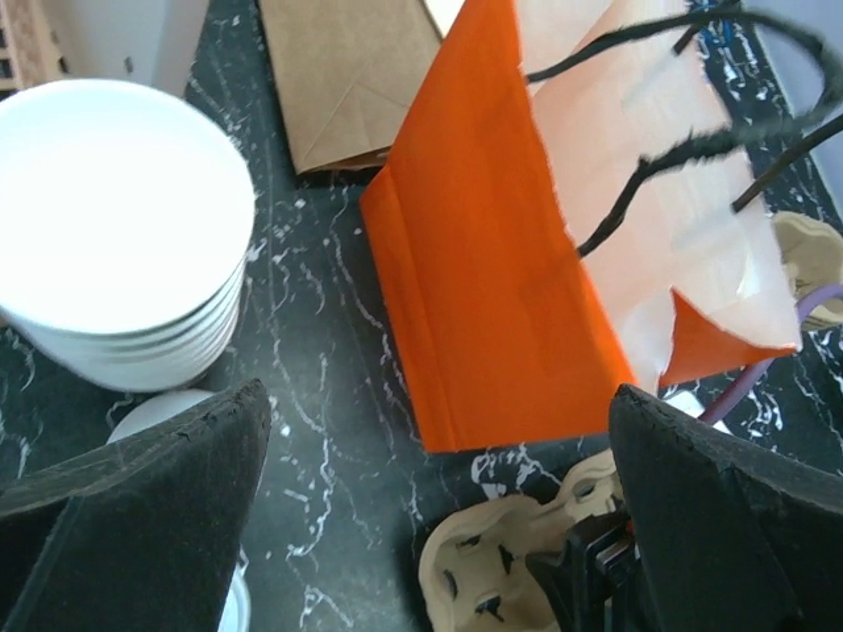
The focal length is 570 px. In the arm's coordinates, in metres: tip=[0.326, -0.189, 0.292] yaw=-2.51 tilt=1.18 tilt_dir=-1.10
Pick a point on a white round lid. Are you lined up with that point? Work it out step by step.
White round lid: at (94, 198)
Spot straight below the gripper: (305, 447)
Gap right in the image ≈ -0.098 m
Gap up in the image ≈ 0.063 m
Image right, in the arm's axes = (cos(yaw), sin(yaw)) = (cos(-2.51), sin(-2.51)) = (-0.807, -0.590)
Image up, in the arm's axes = (-sin(yaw), cos(yaw)) = (0.590, -0.807)
Move = gap right · image right + gap up · image up = -0.098 · (-0.807, -0.590) + 0.063 · (0.590, -0.807) = (0.116, 0.007) m
Target = tip + move = (0.326, -0.189) + (0.116, 0.007) = (0.442, -0.182) m
Length of the move = √(0.116² + 0.007²) = 0.116 m
Lined up (within 0.02 m)? 0.116 ≥ 0.02, so no
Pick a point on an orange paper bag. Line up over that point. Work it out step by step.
Orange paper bag: at (532, 325)
Spot straight below the gripper: (305, 447)
Gap right in the image ≈ 0.080 m
Gap up in the image ≈ 0.048 m
Image right, in the arm's axes = (cos(yaw), sin(yaw)) = (cos(-2.51), sin(-2.51)) = (-0.807, -0.590)
Image up, in the arm's axes = (-sin(yaw), cos(yaw)) = (0.590, -0.807)
Move = gap right · image right + gap up · image up = 0.080 · (-0.807, -0.590) + 0.048 · (0.590, -0.807) = (-0.036, -0.086) m
Target = tip + move = (0.326, -0.189) + (-0.036, -0.086) = (0.290, -0.275) m
Length of the move = √((-0.036)² + (-0.086)²) = 0.093 m
Lined up before the move (within 0.02 m)? 0.093 ≥ 0.02, so no
